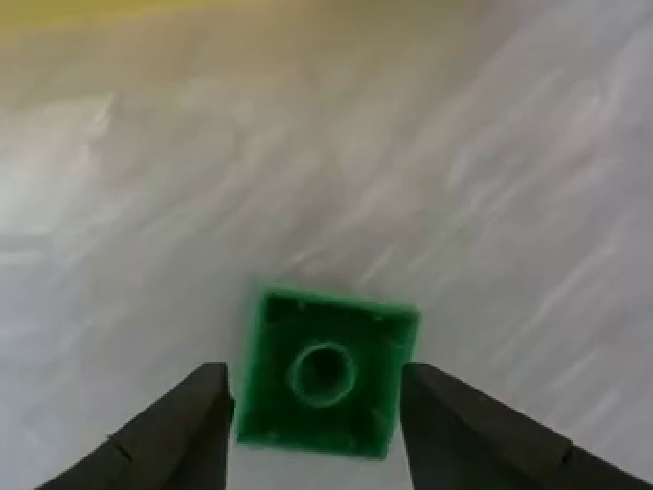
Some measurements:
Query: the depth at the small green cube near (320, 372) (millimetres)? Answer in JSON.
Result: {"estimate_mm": 129}
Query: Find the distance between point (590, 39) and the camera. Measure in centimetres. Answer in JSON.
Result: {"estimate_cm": 15.6}
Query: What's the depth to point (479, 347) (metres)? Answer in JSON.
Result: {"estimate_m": 0.160}
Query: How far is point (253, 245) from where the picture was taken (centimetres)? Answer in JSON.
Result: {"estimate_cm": 14.0}
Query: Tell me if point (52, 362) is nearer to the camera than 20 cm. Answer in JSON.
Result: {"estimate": true}
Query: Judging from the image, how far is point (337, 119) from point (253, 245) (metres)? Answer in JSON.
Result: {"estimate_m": 0.034}
